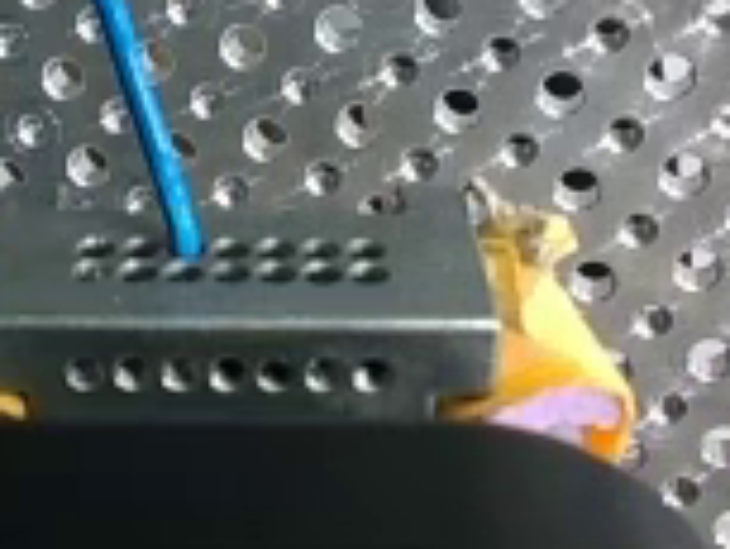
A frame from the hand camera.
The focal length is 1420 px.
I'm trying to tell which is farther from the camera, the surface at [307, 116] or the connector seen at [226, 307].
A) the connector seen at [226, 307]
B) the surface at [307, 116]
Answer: B) the surface at [307, 116]
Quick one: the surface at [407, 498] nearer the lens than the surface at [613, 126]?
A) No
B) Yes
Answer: B) Yes
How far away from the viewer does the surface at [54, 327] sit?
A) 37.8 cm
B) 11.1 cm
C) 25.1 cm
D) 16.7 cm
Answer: B) 11.1 cm
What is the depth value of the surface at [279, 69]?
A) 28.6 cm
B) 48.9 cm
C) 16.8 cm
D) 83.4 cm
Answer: A) 28.6 cm
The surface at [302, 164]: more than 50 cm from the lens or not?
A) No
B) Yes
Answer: A) No
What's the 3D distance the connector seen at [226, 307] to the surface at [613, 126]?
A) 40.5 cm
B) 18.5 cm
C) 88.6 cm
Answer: B) 18.5 cm
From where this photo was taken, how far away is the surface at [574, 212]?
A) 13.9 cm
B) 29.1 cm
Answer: B) 29.1 cm
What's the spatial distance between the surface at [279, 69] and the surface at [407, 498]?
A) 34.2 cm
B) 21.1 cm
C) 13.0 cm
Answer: B) 21.1 cm
